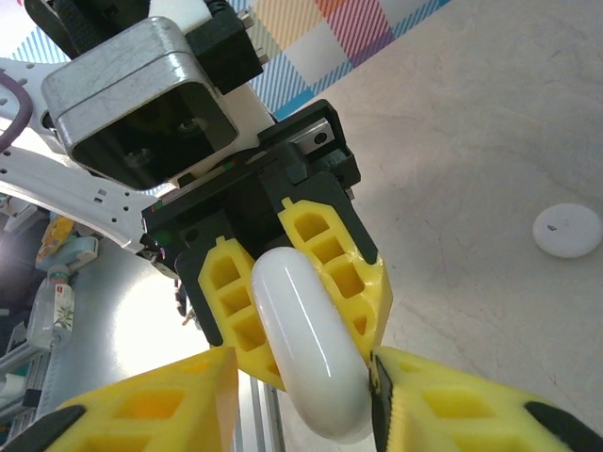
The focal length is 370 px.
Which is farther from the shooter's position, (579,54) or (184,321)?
(184,321)

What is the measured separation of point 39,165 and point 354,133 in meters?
0.397

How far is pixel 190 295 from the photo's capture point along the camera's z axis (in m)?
0.134

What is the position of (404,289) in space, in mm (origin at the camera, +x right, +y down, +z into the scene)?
(113, 65, 389)

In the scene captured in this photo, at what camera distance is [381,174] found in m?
0.482

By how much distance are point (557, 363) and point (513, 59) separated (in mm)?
360

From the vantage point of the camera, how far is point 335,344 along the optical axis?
0.095 meters

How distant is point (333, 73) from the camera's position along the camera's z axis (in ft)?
2.267

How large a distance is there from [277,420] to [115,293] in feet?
1.512

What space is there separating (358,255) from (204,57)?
3.08 inches

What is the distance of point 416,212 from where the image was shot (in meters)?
0.425

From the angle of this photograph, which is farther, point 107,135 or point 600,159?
point 600,159

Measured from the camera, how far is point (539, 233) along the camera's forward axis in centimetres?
32.5

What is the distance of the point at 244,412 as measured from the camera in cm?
42.1

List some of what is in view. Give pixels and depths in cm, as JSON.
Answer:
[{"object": "case", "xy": [306, 348], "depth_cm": 9.4}, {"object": "white disc", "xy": [567, 231], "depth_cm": 31.2}]

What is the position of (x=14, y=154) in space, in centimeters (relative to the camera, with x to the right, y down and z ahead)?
(-28.0, -7.2, 36.3)

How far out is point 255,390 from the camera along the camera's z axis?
0.426 meters

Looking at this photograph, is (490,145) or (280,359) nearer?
(280,359)
